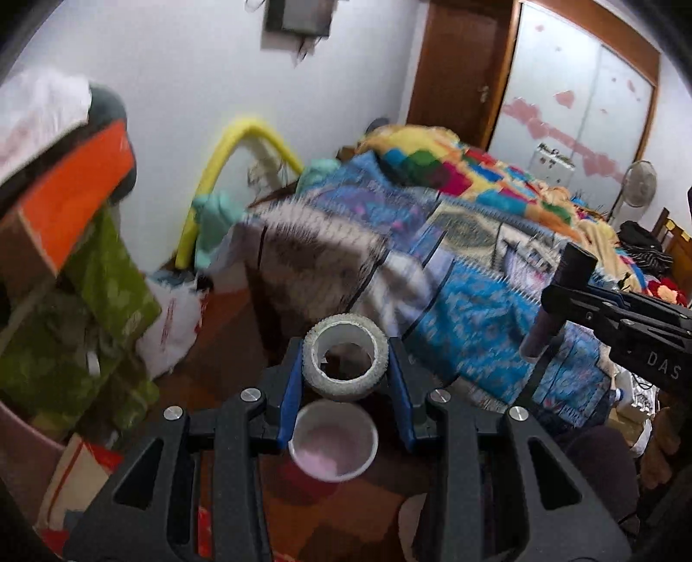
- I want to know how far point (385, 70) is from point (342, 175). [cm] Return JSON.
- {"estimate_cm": 192.3}
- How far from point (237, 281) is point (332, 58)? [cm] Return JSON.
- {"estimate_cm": 144.7}
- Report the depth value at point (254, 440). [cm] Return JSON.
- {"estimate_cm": 6.1}
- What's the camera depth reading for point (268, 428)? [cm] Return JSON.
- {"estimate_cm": 6.4}
